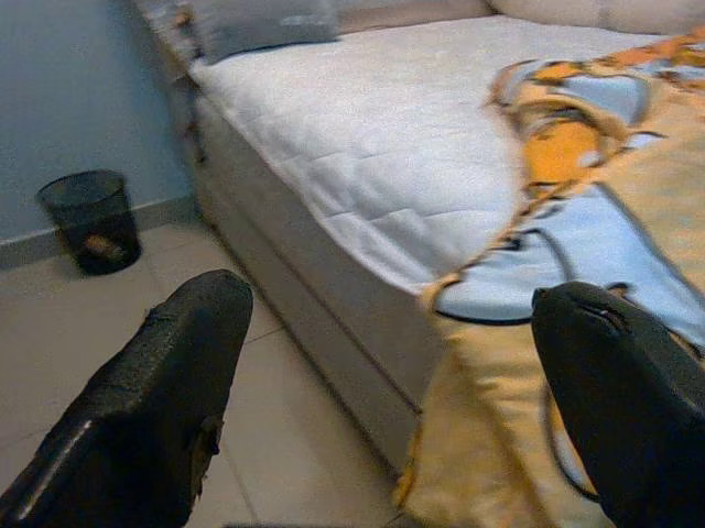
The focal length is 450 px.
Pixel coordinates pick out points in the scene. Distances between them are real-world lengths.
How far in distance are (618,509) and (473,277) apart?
1.147ft

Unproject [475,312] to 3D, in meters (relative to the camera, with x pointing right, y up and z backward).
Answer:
(0.103, -0.043, -0.399)

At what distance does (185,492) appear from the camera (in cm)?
7.2

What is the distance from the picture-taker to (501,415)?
1.188ft

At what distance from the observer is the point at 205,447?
0.257 feet

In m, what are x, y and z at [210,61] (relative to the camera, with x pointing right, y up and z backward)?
(-0.393, 0.541, -1.180)

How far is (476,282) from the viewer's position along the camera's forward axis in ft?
1.35

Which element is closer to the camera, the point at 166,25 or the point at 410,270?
the point at 410,270

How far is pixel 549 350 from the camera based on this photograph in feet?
0.31

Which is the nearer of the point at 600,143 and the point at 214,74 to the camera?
the point at 600,143

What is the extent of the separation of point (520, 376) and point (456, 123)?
1.621 ft

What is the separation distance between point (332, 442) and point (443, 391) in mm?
539

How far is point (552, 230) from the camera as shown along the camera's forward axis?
1.329 feet

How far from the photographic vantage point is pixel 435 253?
0.55m

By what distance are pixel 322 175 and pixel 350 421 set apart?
533mm

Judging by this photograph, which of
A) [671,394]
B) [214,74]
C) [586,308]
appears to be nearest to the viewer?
[671,394]

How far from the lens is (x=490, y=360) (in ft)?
1.25

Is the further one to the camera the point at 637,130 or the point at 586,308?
the point at 637,130

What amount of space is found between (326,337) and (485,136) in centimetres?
48.9

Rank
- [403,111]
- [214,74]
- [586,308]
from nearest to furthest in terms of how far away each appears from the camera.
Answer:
[586,308] < [403,111] < [214,74]

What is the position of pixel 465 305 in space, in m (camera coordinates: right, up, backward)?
(0.096, -0.036, -0.404)

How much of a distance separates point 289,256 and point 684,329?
2.417 feet

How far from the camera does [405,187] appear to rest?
61.0 centimetres
